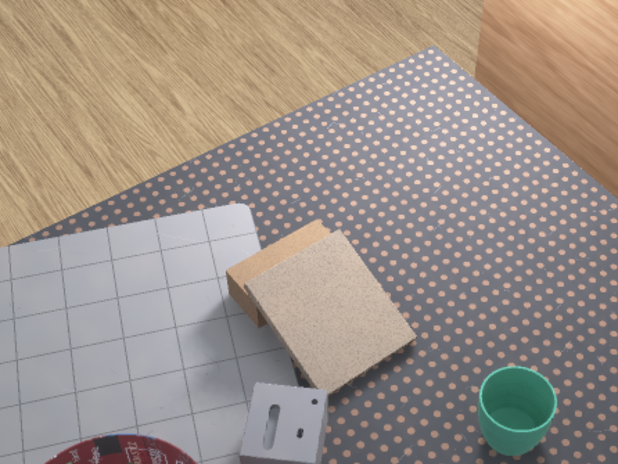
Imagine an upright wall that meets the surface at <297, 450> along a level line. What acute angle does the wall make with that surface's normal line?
0°
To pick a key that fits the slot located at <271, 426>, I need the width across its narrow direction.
0.8cm
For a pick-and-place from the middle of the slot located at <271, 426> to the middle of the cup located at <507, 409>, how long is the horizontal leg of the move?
19.7cm
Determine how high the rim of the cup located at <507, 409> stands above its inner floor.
5.0cm
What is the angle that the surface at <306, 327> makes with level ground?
20°
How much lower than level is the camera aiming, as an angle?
49°
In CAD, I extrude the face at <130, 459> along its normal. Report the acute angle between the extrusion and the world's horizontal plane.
6°
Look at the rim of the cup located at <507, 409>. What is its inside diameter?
5.8cm
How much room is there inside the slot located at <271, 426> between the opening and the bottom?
0.6cm
